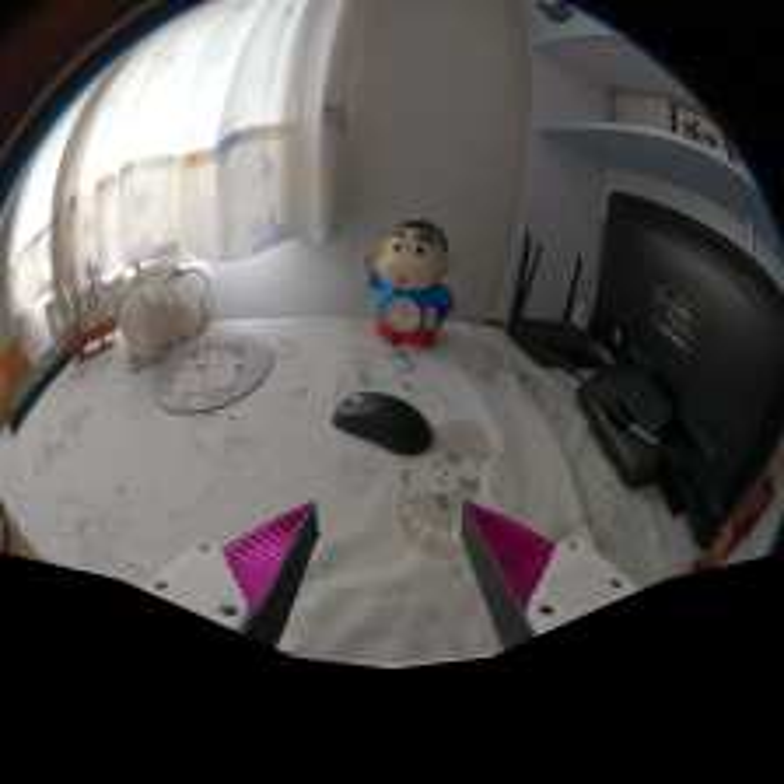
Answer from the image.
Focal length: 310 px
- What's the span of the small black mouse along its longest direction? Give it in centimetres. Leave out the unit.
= 12
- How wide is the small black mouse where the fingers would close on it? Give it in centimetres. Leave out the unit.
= 6
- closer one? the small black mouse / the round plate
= small black mouse
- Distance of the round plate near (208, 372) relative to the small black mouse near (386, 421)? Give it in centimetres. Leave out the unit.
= 31
